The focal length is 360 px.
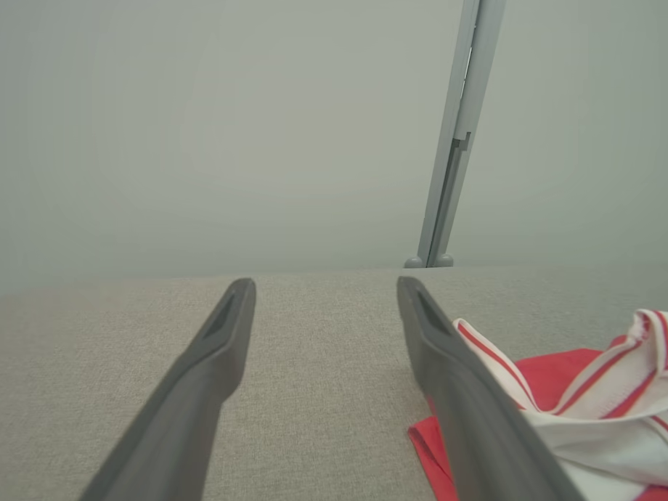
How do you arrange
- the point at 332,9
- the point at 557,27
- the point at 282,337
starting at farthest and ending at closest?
the point at 557,27 → the point at 332,9 → the point at 282,337

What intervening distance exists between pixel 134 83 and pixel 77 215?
25.2 cm

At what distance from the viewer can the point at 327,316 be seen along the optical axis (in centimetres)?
35.1

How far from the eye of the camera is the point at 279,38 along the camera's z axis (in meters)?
0.560

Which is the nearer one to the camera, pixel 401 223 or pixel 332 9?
pixel 332 9

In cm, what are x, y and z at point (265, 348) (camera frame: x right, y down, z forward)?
(-5.9, 8.4, 30.3)

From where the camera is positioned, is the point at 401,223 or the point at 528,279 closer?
the point at 528,279

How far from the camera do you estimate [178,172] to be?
2.026 feet

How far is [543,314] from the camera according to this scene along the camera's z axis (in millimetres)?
371

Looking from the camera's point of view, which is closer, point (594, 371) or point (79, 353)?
point (594, 371)

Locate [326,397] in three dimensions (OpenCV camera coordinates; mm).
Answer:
(-5, 108, 257)

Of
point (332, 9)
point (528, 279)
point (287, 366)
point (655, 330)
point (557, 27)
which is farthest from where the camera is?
point (557, 27)

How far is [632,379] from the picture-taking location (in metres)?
0.173

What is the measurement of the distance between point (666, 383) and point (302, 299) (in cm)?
29.4

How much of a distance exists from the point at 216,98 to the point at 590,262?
0.918 m

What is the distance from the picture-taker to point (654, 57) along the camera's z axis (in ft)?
2.186

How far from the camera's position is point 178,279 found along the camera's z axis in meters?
0.419

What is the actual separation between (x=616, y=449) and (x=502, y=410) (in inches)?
7.43

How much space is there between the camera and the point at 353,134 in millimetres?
644

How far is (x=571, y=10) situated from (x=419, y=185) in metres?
0.395

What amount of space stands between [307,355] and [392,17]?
555 millimetres

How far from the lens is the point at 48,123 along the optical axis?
1.794 feet

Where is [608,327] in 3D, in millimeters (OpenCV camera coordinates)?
(280, 79, 353)
